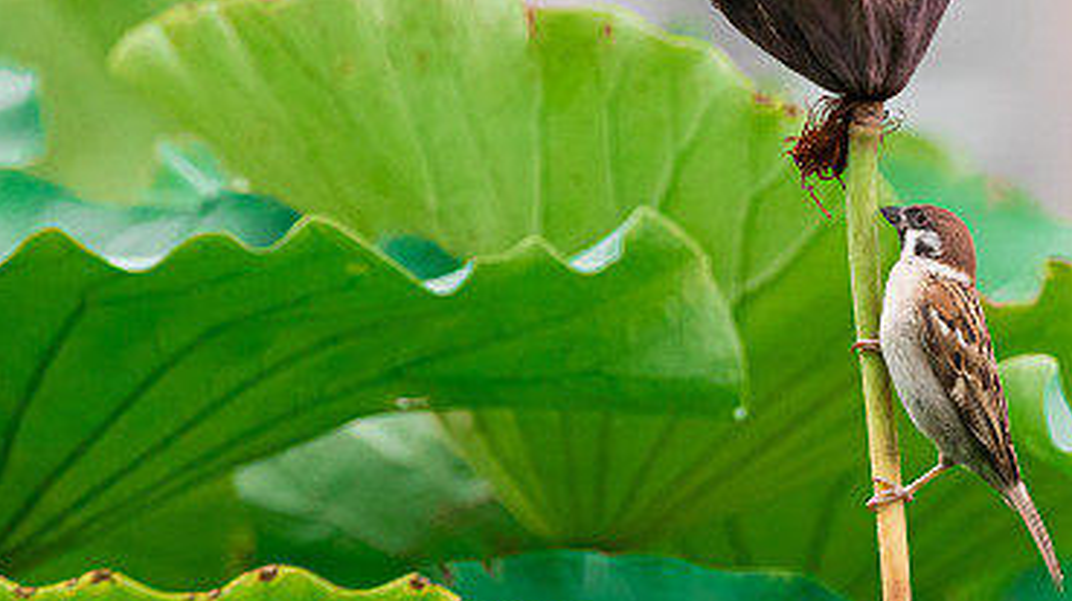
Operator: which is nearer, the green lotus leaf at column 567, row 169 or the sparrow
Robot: sparrow
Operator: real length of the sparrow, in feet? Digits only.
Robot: 0.4
